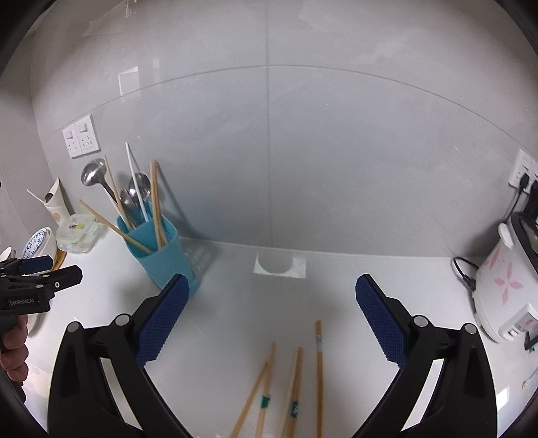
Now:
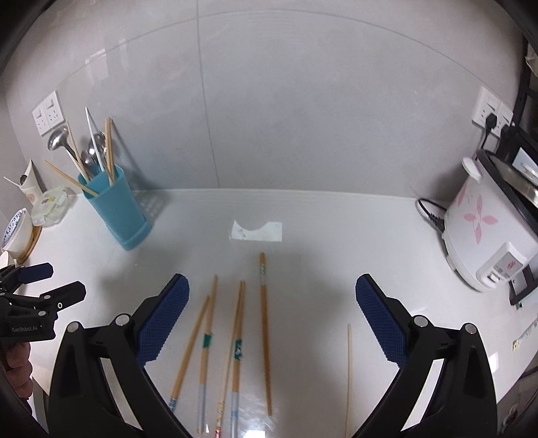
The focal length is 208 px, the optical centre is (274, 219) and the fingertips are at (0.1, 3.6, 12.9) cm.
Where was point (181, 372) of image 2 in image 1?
[236, 429]
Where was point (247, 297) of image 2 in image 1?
[304, 362]
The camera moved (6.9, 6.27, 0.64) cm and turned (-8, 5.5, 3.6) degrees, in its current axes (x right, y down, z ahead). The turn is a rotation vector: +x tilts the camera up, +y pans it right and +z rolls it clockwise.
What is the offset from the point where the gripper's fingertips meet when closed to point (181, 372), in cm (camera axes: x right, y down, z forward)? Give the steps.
Same point in image 1: (236, 429)
Lens distortion: too large to triangulate
Estimated depth ≈ 19.4 cm
Right of the camera ≈ -12.0 cm
Down from the camera ≈ 19.7 cm
From the fingertips = (right, down, depth) - fingertips = (-12.0, 19.7, 19.4) - (0.1, 3.6, 12.9) = (-12.1, 16.1, 6.5) cm
If I closed now, would that point be between the fingertips? no
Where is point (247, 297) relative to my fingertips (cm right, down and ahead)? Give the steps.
Same point in image 1: (304, 362)
Lens distortion: too large to triangulate
Estimated depth ≈ 27.6 cm
Right of the camera ≈ -3.7 cm
Down from the camera ≈ 10.9 cm
From the fingertips = (right, down, depth) - fingertips = (-3.7, 10.9, 27.6) - (0.1, 3.6, 12.9) = (-3.8, 7.3, 14.7) cm
If I closed now, would that point be between the fingertips? no
